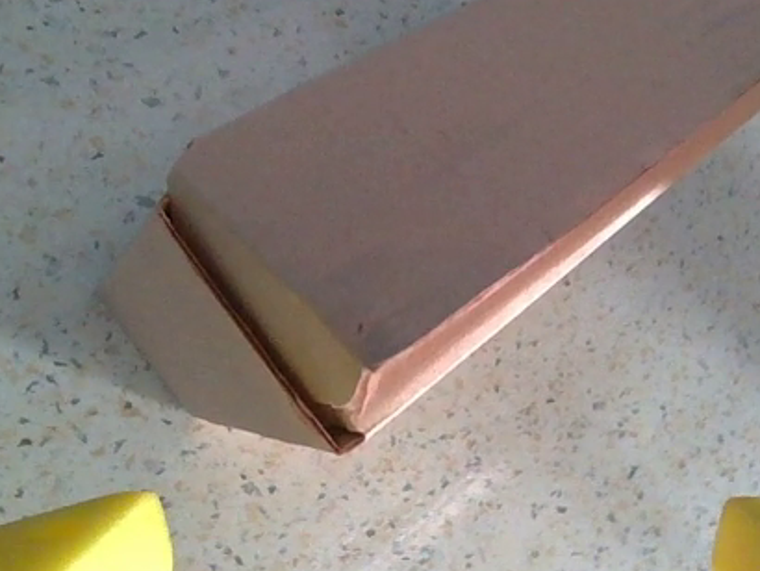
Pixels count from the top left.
Could you estimate how far the cardboard at pixel [379, 217] is from the fingertips of the gripper?
4.1 centimetres
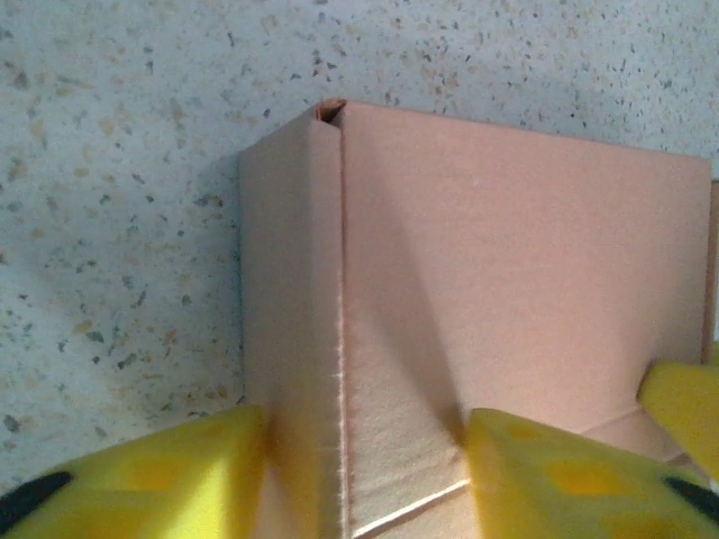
Could you estimate how far the box at pixel [443, 268] is from the fingertips of the gripper?
3.8 centimetres
